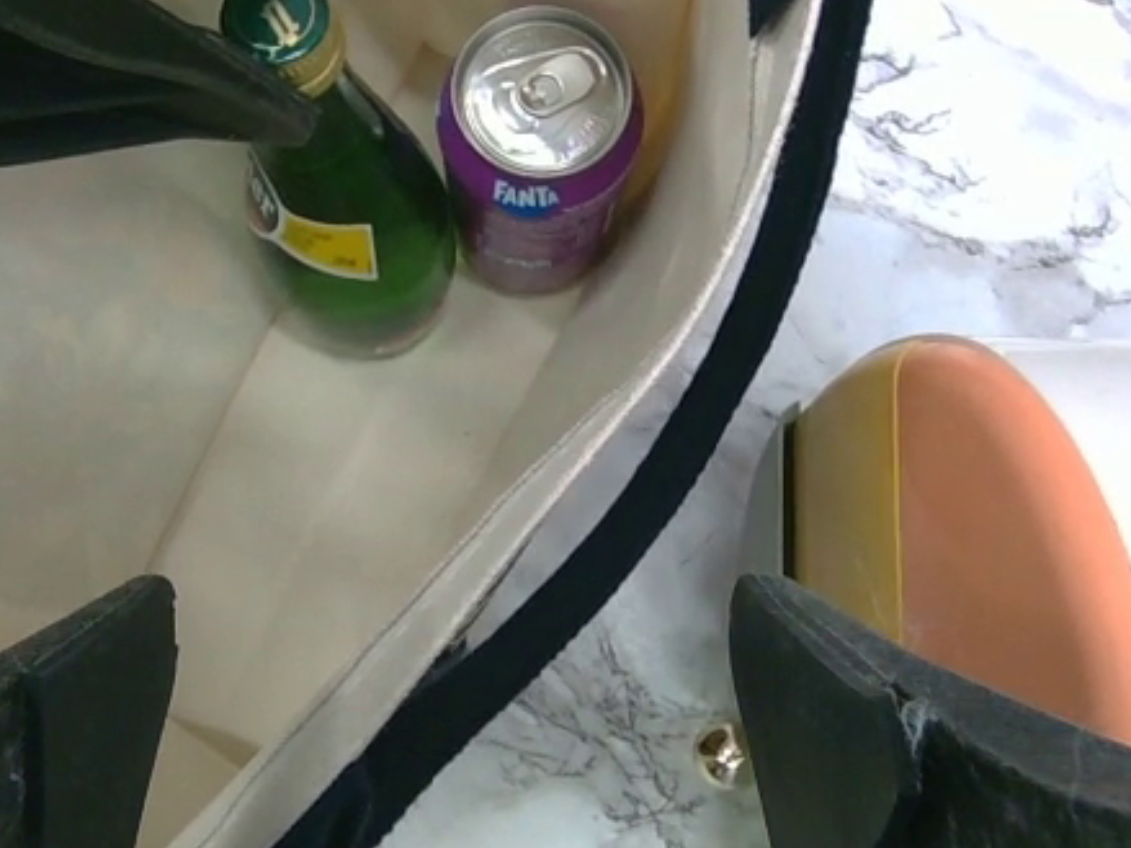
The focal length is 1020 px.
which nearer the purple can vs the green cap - The green cap.
